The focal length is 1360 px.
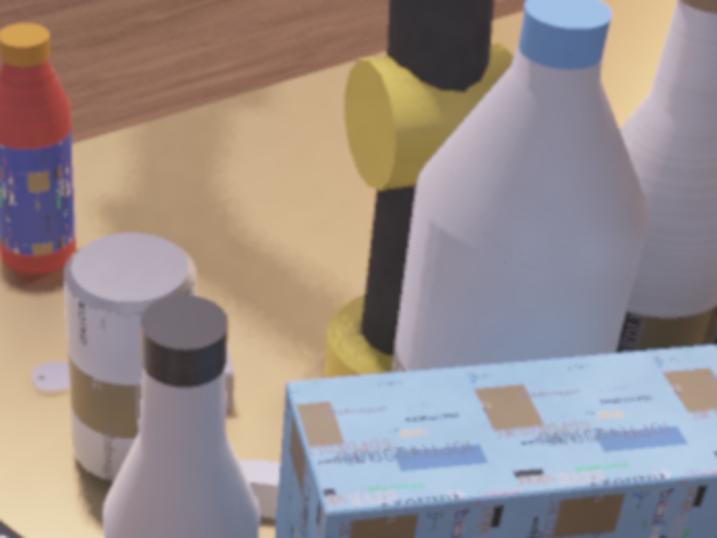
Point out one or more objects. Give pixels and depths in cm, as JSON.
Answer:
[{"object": "bottle", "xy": [32, 156], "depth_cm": 80.5}, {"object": "can", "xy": [112, 338], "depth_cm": 65.1}]

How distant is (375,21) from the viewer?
2.675 m

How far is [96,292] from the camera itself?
646 mm

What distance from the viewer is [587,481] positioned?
1.424 ft

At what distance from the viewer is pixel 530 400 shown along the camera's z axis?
0.463 meters

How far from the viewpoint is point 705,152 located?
59.4 centimetres

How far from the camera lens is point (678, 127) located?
592mm

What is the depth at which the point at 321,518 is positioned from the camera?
1.377 feet
